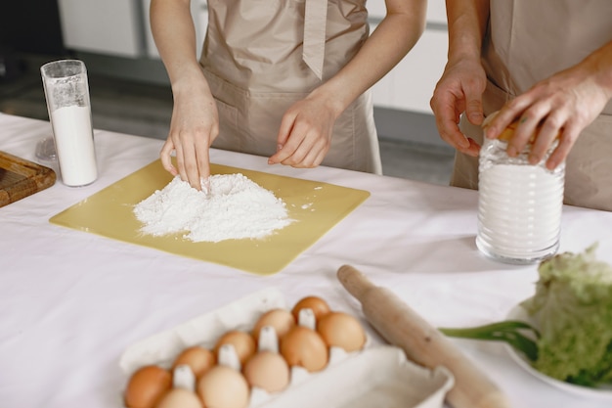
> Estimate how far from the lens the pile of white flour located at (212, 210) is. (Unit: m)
approx. 1.48 m
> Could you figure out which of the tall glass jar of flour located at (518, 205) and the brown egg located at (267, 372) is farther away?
the tall glass jar of flour
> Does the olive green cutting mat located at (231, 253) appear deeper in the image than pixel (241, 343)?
yes
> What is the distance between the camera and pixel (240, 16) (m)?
approx. 1.73 m
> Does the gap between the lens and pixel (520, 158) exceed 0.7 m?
yes
